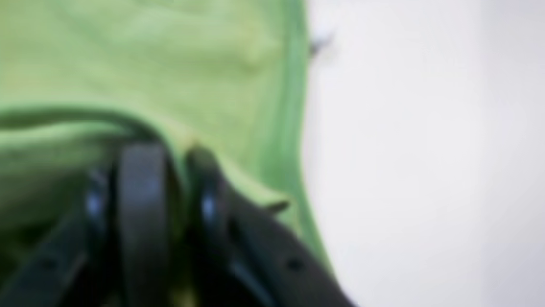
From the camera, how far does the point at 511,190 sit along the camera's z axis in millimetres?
260

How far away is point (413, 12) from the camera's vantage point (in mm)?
272

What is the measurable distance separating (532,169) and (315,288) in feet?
0.732

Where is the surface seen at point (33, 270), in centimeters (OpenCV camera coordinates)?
(-3.8, 1.8, 7.7)

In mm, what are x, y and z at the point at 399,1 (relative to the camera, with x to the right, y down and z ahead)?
(57, -70, 272)

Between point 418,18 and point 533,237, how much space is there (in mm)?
113

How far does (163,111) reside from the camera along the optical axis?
0.667 feet

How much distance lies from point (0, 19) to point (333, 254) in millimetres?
155

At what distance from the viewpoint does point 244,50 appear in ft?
0.741

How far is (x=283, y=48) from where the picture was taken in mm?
235

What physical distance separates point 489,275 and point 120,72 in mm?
176

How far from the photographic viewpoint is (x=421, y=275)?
0.737ft

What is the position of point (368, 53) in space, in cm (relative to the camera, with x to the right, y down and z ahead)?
(4.1, -4.3, 25.3)

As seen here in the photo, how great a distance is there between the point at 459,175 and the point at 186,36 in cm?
13.3

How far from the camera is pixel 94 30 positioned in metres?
0.204

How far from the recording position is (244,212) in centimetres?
9.6

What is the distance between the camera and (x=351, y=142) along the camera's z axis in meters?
0.233

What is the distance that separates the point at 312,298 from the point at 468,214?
7.39 inches
